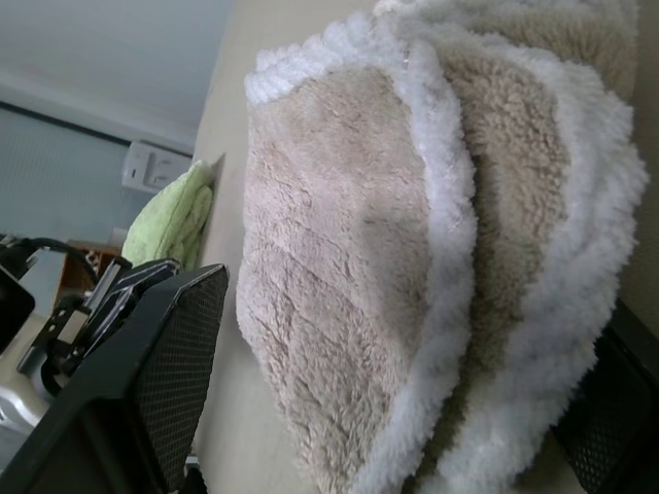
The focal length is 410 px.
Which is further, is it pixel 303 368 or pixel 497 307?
pixel 303 368

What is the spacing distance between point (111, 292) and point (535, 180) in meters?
0.211

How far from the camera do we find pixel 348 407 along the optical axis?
0.255ft

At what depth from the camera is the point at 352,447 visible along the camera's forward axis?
0.074 meters

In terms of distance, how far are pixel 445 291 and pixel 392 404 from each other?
2.2 centimetres

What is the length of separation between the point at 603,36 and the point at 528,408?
60 millimetres

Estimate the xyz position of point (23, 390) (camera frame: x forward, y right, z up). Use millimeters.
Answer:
(192, -143, -69)

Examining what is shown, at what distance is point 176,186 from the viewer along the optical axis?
15.23 inches

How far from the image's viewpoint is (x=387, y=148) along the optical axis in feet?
0.235

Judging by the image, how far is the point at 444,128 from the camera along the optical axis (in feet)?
0.201

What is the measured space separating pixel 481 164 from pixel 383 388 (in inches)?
1.63

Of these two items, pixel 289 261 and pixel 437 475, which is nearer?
pixel 437 475

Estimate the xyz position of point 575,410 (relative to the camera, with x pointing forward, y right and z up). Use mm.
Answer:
(65, 41, -27)

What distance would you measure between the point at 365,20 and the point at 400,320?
58 millimetres

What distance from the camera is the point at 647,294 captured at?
0.226 ft

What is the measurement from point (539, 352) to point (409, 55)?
5.1 cm

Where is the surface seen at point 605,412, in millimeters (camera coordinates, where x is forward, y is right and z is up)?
(60, 43, -25)

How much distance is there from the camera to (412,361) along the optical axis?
68 millimetres

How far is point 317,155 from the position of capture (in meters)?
0.092

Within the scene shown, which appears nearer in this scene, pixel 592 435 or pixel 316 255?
pixel 592 435

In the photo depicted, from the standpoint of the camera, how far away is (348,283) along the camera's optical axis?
82 mm
